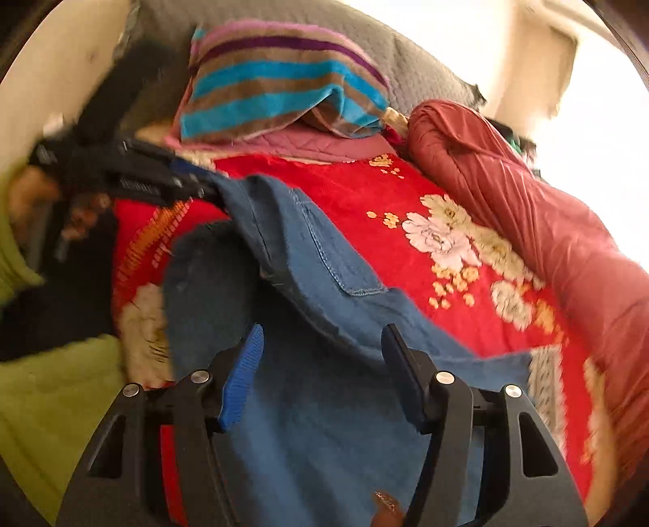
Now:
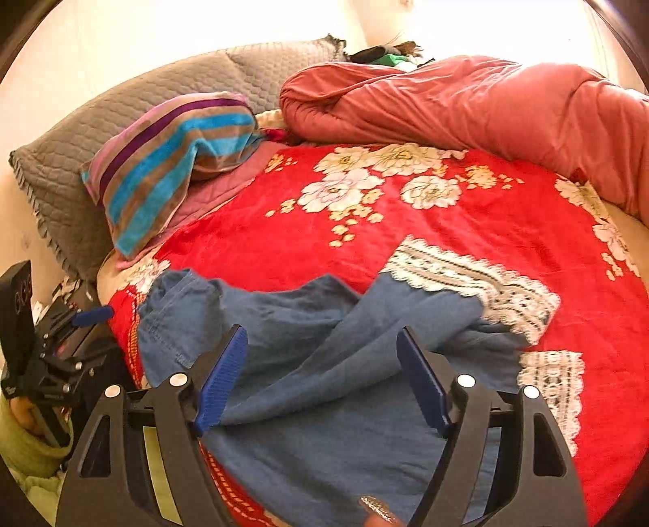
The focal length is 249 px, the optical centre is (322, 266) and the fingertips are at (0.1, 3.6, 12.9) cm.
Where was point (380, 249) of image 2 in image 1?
[468, 338]
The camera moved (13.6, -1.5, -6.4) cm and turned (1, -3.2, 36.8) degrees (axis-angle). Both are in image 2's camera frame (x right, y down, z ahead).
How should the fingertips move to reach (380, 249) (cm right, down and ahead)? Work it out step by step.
Match in image 1: (468, 338)
Lens distortion: too large to triangulate
Depth ≈ 31.3 cm
Right of the camera ≈ 7.4 cm
Down from the camera ≈ -2.3 cm
Offset = (right, down, depth) − fingertips = (7.4, -2.3, 31.3) − (0.1, 3.6, 12.9) = (7.3, -5.9, 18.4) cm
Between the fingers? no
